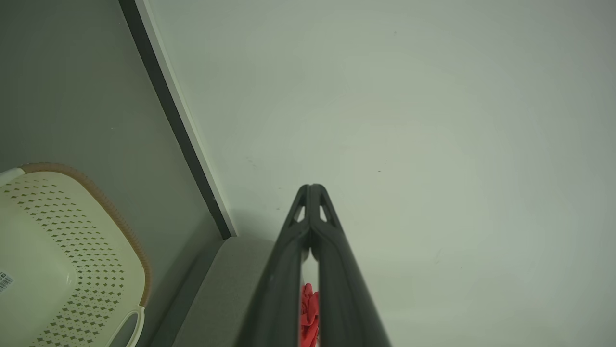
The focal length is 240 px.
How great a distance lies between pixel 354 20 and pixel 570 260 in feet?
3.753

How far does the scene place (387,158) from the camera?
27.06 inches

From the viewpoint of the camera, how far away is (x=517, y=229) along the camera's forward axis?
789mm

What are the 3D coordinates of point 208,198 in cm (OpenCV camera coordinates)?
(-35.1, 4.6, 80.0)

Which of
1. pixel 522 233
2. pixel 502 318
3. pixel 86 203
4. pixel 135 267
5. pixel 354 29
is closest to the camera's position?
pixel 86 203

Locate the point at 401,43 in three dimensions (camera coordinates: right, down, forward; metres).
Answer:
(0.204, -0.319, 0.520)

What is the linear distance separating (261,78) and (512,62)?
1.954 feet

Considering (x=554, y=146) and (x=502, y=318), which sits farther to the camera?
(x=502, y=318)

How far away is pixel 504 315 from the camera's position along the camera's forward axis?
1.017 m

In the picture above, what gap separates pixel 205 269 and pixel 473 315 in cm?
118.0

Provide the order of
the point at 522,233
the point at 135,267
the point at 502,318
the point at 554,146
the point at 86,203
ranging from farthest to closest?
the point at 502,318 → the point at 522,233 → the point at 554,146 → the point at 135,267 → the point at 86,203

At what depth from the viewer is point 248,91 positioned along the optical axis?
1.968 feet

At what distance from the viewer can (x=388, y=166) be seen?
702mm

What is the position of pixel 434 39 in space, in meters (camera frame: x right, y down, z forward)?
(0.276, -0.324, 0.510)

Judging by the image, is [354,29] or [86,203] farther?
[354,29]

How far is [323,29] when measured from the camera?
1.687 ft

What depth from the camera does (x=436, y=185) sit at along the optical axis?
2.388ft

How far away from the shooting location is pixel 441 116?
0.606 m

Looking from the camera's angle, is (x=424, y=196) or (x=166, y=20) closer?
(x=166, y=20)

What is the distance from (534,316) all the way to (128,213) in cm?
143.6

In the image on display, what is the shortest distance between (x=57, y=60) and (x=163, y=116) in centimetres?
27.0

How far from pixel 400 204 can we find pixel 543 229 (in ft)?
1.684

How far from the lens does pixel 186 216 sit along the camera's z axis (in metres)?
0.755
